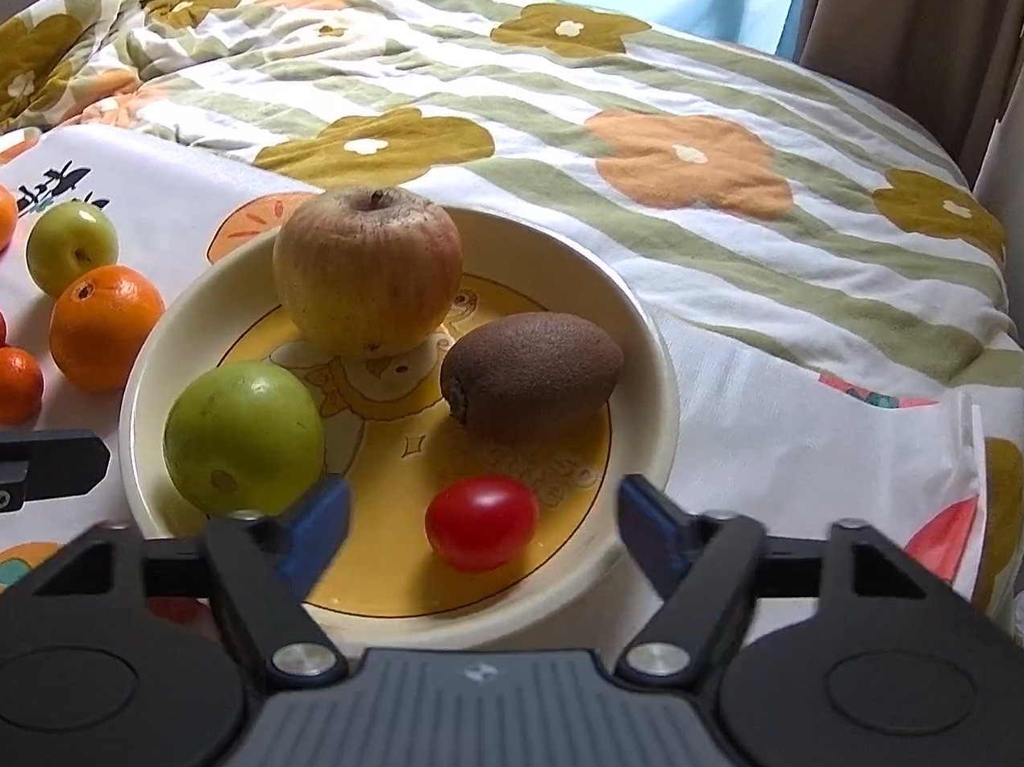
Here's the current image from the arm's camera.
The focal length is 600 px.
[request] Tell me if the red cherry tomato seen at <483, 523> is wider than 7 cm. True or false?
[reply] false
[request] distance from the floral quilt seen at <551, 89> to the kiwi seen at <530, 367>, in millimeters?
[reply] 752 mm
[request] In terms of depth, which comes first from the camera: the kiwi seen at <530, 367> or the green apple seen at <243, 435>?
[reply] the green apple
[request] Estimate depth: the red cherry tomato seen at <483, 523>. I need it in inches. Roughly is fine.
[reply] 7 in
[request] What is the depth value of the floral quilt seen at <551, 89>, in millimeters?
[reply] 836 mm
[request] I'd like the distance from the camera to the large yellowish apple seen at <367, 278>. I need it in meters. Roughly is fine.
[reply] 0.20 m
